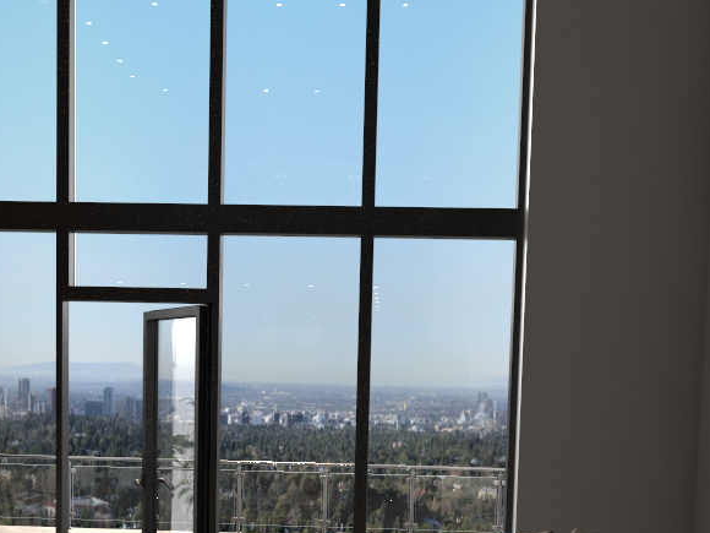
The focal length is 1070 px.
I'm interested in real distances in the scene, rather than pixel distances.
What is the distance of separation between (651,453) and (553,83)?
203 cm

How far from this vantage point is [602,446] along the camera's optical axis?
5752mm

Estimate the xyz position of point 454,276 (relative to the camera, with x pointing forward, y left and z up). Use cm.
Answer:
(615, -56, -6)

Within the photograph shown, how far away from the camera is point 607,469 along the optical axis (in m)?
5.74

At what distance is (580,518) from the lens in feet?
18.7

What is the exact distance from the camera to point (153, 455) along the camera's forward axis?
6.69 metres

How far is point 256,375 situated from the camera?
6.12 meters

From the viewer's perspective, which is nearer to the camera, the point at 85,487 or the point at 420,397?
the point at 420,397

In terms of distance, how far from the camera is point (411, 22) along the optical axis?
6302mm

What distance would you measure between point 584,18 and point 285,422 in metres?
2.67

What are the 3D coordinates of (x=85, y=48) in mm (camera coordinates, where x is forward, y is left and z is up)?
(6347, 1523, 1202)

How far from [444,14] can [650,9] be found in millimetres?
1090

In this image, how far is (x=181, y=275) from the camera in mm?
6191

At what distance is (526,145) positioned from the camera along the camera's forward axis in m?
6.10

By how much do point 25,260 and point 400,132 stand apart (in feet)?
7.40

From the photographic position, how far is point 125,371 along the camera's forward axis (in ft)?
77.5

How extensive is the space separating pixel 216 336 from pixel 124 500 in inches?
205

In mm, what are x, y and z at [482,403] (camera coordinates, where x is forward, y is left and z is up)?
(6060, -726, -770)

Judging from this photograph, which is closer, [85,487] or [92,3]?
[92,3]

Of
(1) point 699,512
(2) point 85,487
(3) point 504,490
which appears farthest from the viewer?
(2) point 85,487

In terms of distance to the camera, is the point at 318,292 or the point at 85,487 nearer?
the point at 318,292

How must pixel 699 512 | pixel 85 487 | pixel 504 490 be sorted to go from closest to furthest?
1. pixel 699 512
2. pixel 504 490
3. pixel 85 487

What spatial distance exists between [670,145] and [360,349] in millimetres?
1952
